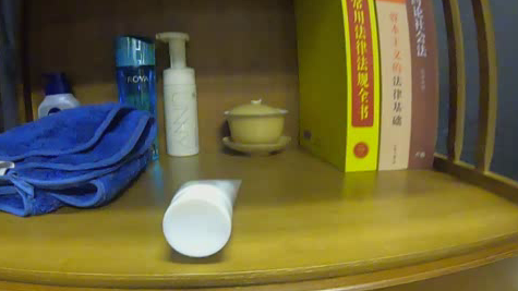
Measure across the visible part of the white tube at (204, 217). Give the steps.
True size ≈ 3.4 cm
Opposite edges: (166, 210), (231, 222)
Size in the image = sqrt((231 - 166)^2 + (222 - 210)^2) = 66 px
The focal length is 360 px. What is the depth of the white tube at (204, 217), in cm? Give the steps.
Distance = focal length * true size / size in the image = 360 * 3.4 / 66 = 18.5 cm
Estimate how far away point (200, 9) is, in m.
0.481
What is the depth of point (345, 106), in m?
0.352
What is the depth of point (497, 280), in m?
0.170
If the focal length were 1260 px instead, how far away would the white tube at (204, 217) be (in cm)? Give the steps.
Distance = focal length * true size / size in the image = 1260 * 3.4 / 66 = 64.9 cm
